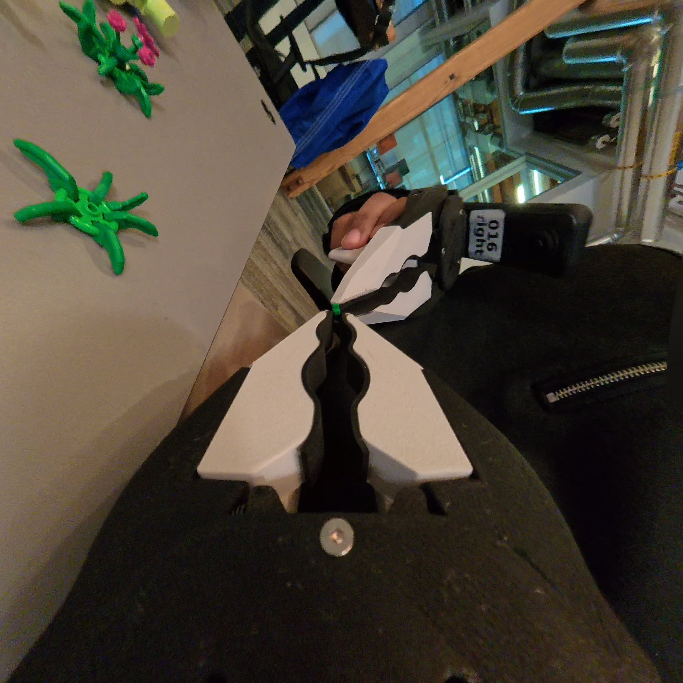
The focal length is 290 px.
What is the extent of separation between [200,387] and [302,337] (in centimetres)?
6.0

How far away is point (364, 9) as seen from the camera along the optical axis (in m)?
1.496

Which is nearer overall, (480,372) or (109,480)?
(109,480)

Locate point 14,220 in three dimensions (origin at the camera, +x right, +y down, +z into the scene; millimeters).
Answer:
(-101, -37, 88)

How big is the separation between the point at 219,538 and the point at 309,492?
0.368 ft

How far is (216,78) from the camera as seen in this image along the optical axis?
11.59 inches

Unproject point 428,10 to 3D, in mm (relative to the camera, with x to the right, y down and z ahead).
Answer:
(1432, -5455, 4717)

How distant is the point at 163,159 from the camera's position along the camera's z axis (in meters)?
0.165

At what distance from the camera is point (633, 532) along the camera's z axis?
5.15 inches

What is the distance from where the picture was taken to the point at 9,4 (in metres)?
0.116

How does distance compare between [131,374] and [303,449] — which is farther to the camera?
[131,374]

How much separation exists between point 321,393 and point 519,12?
10.206 ft

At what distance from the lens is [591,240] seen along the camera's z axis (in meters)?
2.597

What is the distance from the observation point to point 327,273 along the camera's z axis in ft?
1.358

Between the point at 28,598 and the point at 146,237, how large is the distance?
0.127 metres

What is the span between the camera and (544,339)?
21.6 centimetres

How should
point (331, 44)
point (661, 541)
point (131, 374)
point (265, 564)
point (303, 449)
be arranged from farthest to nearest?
point (331, 44), point (661, 541), point (131, 374), point (303, 449), point (265, 564)
